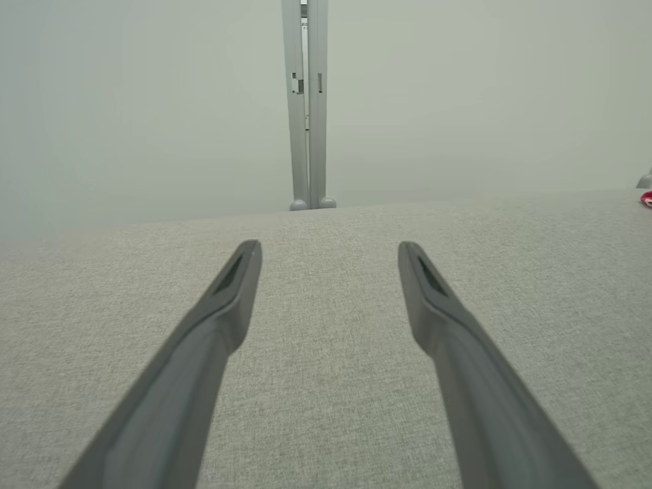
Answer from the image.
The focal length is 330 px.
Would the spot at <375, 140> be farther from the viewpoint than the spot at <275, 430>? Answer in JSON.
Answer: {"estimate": true}
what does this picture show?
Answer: two grey gripper fingers reach out over a light grey fabric-like surface, with metal uprights and a pale wall behind.
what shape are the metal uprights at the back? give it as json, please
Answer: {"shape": "long, straight and narrow"}
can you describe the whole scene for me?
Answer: a gripper with two grey fingers is held open over a mostly bare, textured grey surface. behind it is a plain pale backdrop with upright metal posts near the middle. a bit of something red and shiny-looking peeks in at the right edge.
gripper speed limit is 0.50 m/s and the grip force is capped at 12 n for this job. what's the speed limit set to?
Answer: 0.50 m/s
